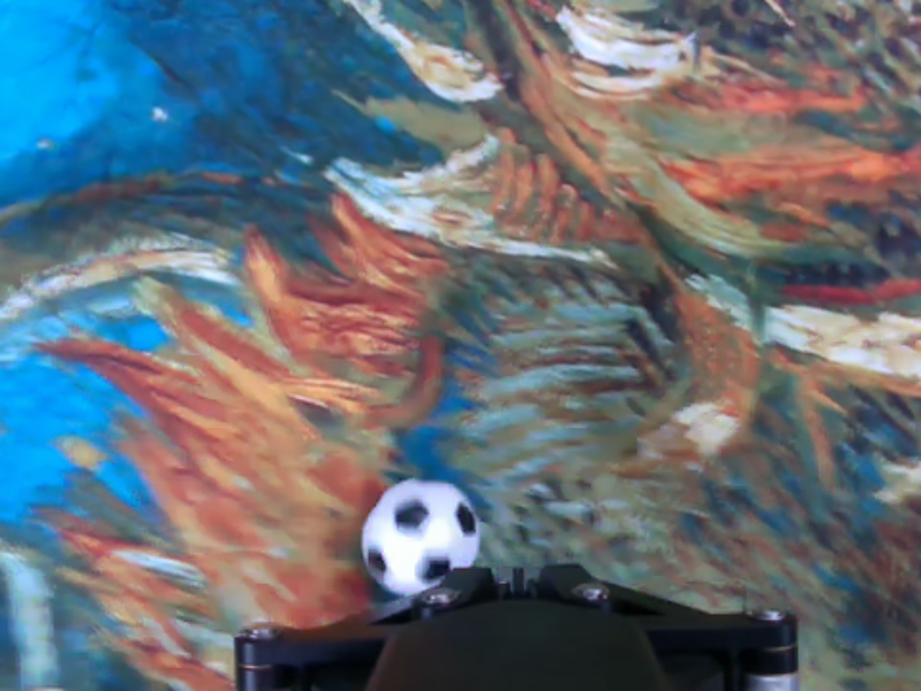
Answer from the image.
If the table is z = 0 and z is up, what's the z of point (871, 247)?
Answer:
0.0 inches.
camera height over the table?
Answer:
11.0 inches.
